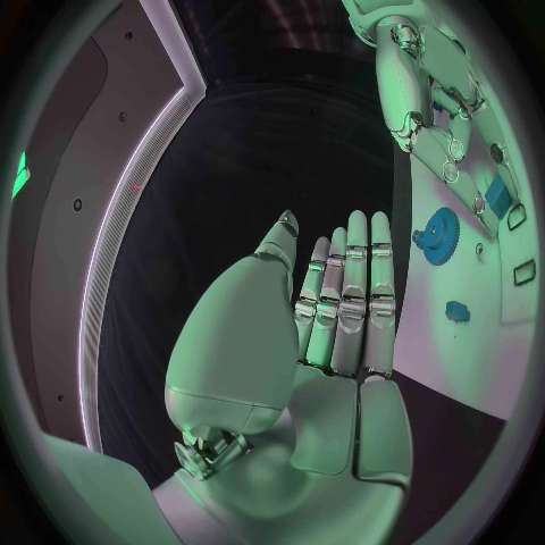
Prompt: How far from the camera would you say pixel 226,226 is?
Response: 67.5 cm.

Prompt: Of pixel 265,186 and pixel 181,156, which one is farther from the camera?
Response: Pixel 181,156.

Prompt: Who's closer to the camera, pixel 327,166 or pixel 159,242?
Response: Pixel 327,166.

Prompt: Between pixel 160,229 and pixel 162,337, which is nearer the lens?
Response: Pixel 162,337.

Prompt: dist pixel 159,242 to pixel 181,156?
Response: 52.5 cm.

